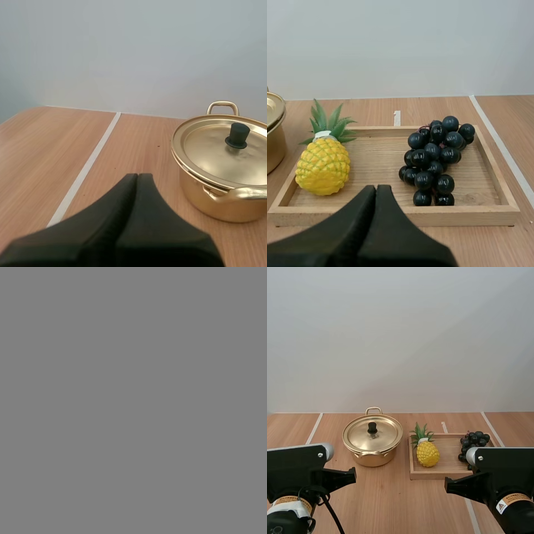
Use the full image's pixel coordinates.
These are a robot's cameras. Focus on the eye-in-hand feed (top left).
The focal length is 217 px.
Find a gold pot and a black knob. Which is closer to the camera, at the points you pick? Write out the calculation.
Gold pot: pixel (238, 178), depth: about 23.3 cm
Black knob: pixel (238, 134), depth: about 26.8 cm
Compare the depths: 23.3 < 26.8
Closer to the camera: gold pot
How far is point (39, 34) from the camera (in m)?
0.425
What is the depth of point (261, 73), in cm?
42.6
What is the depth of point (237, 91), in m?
0.451
